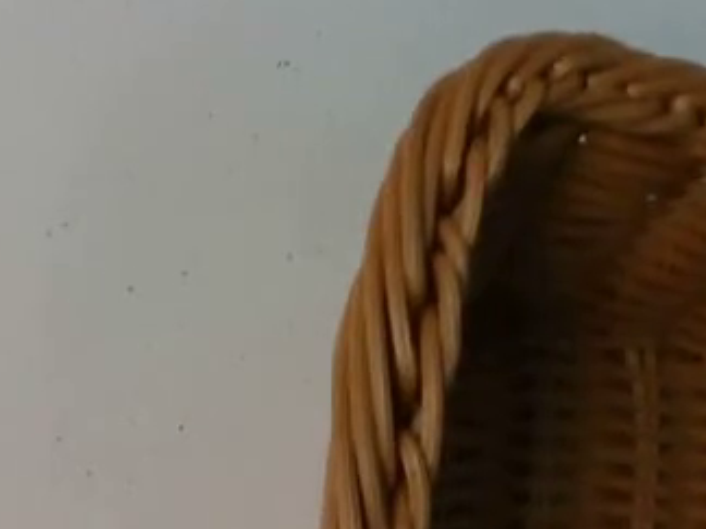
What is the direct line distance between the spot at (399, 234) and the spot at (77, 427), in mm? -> 74
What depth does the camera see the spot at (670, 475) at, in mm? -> 264
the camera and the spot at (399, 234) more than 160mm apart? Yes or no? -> yes
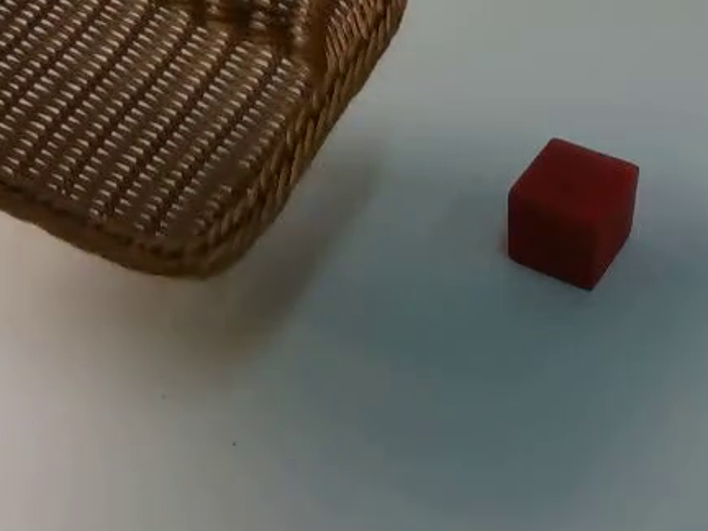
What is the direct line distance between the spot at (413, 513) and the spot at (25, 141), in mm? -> 259
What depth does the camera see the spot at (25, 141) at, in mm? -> 501
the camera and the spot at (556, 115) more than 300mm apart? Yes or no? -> yes
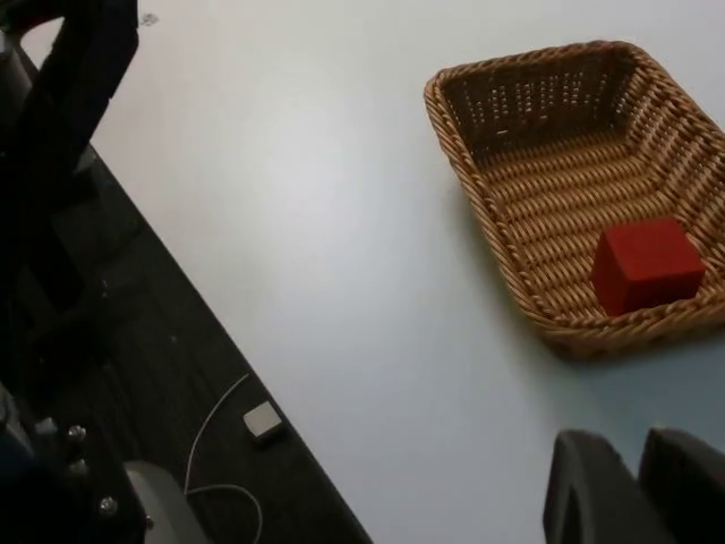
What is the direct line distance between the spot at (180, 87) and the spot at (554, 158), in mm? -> 380
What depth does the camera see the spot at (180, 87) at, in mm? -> 709
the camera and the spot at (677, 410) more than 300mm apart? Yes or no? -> yes
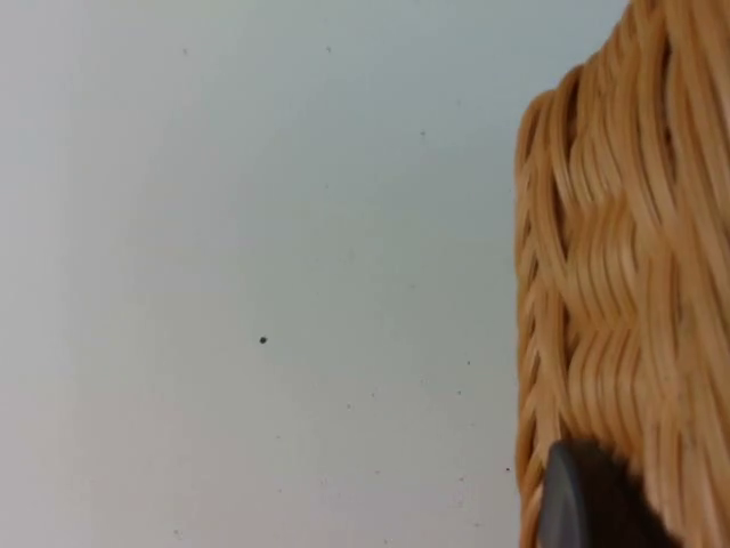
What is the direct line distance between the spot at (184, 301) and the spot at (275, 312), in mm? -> 33
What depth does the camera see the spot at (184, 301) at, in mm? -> 252
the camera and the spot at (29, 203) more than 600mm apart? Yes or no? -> no
